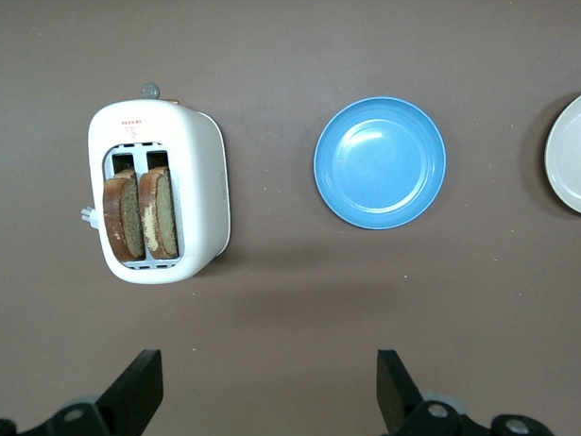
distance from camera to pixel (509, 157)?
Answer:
About 56.1cm.
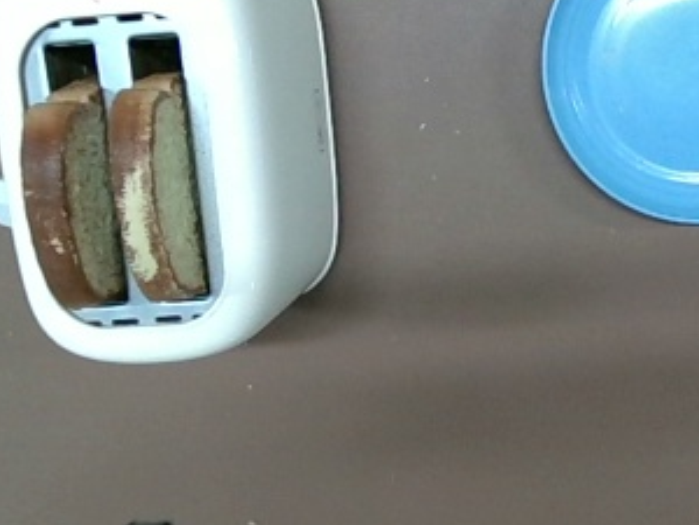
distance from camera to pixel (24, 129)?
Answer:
About 41.8cm.
